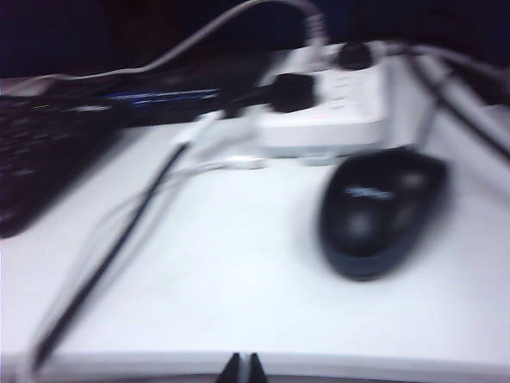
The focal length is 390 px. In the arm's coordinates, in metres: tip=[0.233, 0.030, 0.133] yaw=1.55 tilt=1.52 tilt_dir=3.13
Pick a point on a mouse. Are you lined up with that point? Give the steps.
Mouse: pixel (383, 194)
Going straight down, the gripper lands: below the image
Gap right in the image: about 0.053 m
Gap up in the image: about 0.099 m
Image right, in the arm's axes = (cos(yaw), sin(yaw)) = (cos(1.55), sin(1.55)) = (0.021, 1.000)
Image up, in the arm's axes = (-sin(yaw), cos(yaw)) = (-1.000, 0.021)
Move = gap right * image right + gap up * image up = 0.053 * (0.021, 1.000) + 0.099 * (-1.000, 0.021) = (-0.098, 0.055) m
Goal = tip + move = (0.233, 0.030) + (-0.098, 0.055) = (0.135, 0.085) m
Distance to move = sqrt((-0.098)^2 + 0.055^2) = 0.112 m
Lined up (within 0.02 m)? 0.112 >= 0.02, so no
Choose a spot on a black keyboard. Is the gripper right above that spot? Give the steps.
Black keyboard: pixel (52, 137)
Going straight down, the gripper lands: below the image
Gap right in the image: about -0.166 m
Gap up in the image: about 0.206 m
Image right, in the arm's axes = (cos(yaw), sin(yaw)) = (cos(1.55), sin(1.55)) = (0.021, 1.000)
Image up, in the arm's axes = (-sin(yaw), cos(yaw)) = (-1.000, 0.021)
Move = gap right * image right + gap up * image up = -0.166 * (0.021, 1.000) + 0.206 * (-1.000, 0.021) = (-0.209, -0.162) m
Goal = tip + move = (0.233, 0.030) + (-0.209, -0.162) = (0.024, -0.132) m
Distance to move = sqrt((-0.209)^2 + (-0.162)^2) = 0.264 m
Lined up (within 0.02 m)? 0.264 >= 0.02, so no
